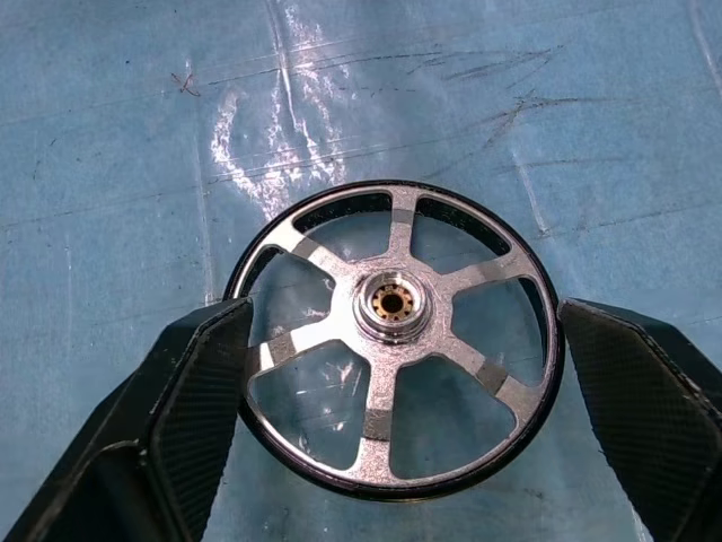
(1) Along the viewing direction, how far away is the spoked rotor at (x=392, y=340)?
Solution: 0.105 m.
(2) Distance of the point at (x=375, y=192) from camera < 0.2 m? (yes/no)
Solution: Yes.
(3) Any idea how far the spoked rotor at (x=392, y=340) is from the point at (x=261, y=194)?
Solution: 0.066 m.
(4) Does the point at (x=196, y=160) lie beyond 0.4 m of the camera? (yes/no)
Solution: No.
